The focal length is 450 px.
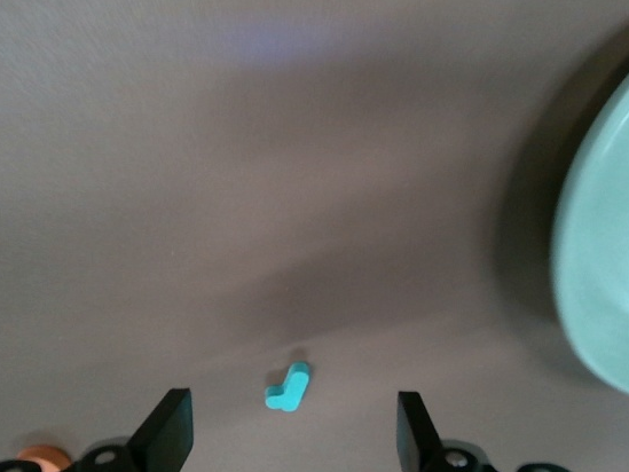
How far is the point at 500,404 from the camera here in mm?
231

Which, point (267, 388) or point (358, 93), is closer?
point (358, 93)

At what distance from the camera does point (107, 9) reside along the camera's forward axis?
15.1cm

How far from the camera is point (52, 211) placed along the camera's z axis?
175mm

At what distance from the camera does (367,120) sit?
170 millimetres

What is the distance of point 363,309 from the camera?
20.2 cm

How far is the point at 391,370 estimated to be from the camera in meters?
0.217

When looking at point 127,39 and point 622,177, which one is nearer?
point 127,39

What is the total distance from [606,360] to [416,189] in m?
0.125

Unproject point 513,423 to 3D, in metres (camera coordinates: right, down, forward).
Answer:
(0.110, 0.103, 0.237)

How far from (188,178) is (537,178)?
14.3 cm

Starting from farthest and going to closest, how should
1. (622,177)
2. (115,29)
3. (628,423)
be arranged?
(628,423), (622,177), (115,29)

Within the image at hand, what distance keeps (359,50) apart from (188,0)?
0.199 ft

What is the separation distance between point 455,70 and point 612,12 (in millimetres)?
60

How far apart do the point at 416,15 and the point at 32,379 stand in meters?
0.225

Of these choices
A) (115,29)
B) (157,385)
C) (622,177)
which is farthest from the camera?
(157,385)

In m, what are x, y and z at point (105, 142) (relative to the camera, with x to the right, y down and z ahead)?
(-0.077, -0.035, 0.167)

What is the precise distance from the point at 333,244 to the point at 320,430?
106 millimetres

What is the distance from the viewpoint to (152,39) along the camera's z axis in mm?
155

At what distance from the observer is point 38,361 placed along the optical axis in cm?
20.0

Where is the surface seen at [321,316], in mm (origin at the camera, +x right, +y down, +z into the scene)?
(3, 37, 202)

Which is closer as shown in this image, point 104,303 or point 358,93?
point 358,93

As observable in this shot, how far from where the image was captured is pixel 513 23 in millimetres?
160
